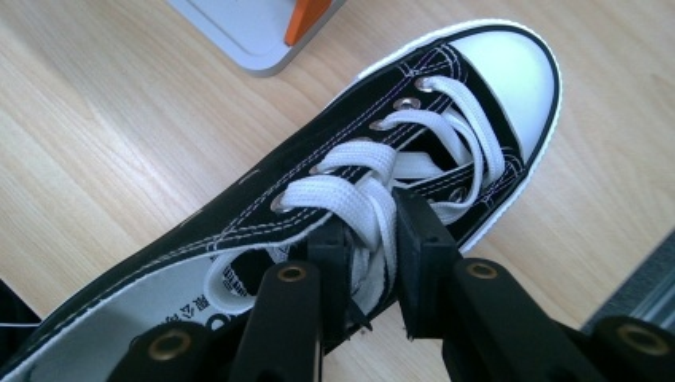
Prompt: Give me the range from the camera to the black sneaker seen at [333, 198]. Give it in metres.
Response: Around 0.092 metres.

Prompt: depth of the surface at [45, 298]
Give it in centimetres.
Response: Maybe 23.4 centimetres.

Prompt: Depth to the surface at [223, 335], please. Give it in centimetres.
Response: Approximately 6.4 centimetres.

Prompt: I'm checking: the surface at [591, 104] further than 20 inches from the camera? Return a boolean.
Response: false

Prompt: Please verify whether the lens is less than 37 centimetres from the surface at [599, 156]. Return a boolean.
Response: true

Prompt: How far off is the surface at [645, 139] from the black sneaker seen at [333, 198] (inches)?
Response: Looks like 10.1 inches.

